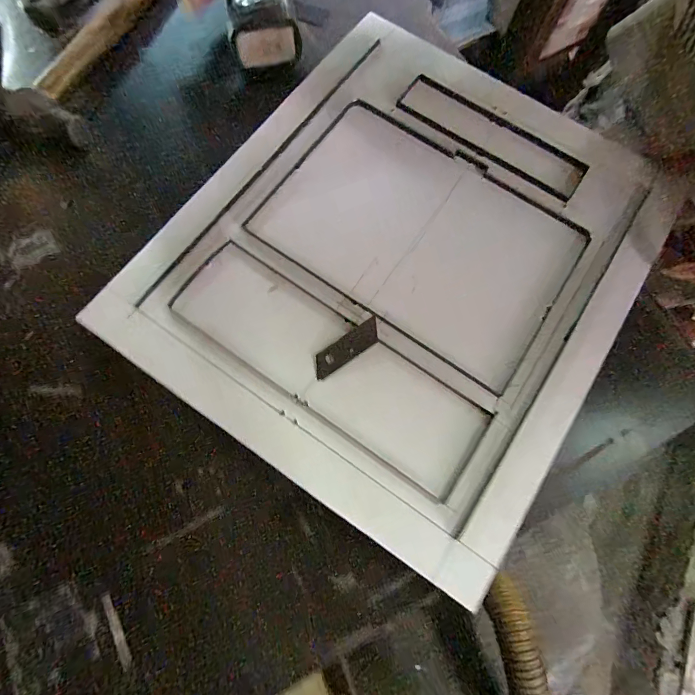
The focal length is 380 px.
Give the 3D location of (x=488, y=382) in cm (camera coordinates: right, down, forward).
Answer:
(9.6, 2.4, 25.7)

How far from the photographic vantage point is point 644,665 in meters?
0.83

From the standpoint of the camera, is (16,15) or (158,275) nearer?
(158,275)

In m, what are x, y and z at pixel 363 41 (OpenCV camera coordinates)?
(0.014, -0.270, 0.333)

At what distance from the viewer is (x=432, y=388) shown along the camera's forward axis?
0.25m

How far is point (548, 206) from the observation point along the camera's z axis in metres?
0.30

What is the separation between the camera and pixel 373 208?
0.968 feet

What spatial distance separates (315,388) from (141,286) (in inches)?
5.58

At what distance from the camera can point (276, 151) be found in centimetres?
29.8

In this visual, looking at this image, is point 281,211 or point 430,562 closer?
point 430,562

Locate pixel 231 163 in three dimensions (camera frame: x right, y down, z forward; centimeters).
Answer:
(-9.1, -14.4, 29.5)

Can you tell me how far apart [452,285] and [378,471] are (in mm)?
142

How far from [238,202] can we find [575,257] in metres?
0.26

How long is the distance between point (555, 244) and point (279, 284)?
0.21 metres

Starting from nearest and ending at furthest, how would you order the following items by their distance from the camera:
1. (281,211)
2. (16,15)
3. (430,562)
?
(430,562)
(281,211)
(16,15)

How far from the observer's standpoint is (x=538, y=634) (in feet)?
2.07

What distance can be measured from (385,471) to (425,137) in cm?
26.6

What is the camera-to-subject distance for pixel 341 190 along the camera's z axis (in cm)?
29.9

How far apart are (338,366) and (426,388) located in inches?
2.40

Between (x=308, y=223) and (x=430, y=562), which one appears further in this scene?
(x=308, y=223)

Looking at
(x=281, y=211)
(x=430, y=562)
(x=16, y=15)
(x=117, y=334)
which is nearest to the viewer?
(x=430, y=562)

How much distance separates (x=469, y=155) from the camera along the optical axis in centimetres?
30.7

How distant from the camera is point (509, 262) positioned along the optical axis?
0.28 m
